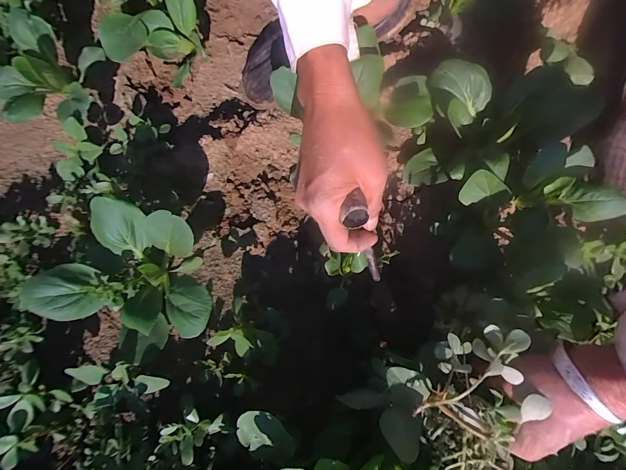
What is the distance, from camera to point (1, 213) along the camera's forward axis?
0.398m

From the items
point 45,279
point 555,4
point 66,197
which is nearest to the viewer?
point 45,279

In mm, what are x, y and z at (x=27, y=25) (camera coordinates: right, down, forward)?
(-329, -241, 388)

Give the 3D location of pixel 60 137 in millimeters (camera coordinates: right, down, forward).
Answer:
(-335, -128, 445)

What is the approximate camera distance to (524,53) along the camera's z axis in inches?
17.11

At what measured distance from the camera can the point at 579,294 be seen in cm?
33.4

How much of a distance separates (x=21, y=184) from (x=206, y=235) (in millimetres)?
247

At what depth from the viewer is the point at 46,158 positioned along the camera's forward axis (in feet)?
1.422

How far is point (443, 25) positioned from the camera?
1.464 ft

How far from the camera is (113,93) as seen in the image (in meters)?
0.448

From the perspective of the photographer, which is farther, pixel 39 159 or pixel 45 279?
pixel 39 159

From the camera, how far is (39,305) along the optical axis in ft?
0.997

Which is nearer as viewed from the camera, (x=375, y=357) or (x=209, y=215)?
(x=375, y=357)

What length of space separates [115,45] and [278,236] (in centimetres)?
30.5

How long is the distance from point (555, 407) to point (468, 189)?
19.1 centimetres

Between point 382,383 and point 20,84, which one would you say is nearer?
point 382,383

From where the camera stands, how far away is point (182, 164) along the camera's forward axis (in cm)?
40.1

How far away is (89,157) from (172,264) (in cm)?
15.8

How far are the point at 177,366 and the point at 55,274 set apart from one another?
158 mm

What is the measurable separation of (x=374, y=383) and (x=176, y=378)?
0.719ft

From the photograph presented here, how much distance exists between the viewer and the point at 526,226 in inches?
13.12

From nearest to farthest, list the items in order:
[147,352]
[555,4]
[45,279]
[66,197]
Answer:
[45,279] < [147,352] < [66,197] < [555,4]

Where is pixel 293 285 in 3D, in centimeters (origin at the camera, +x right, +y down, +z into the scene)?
(-2.2, 5.8, 38.6)
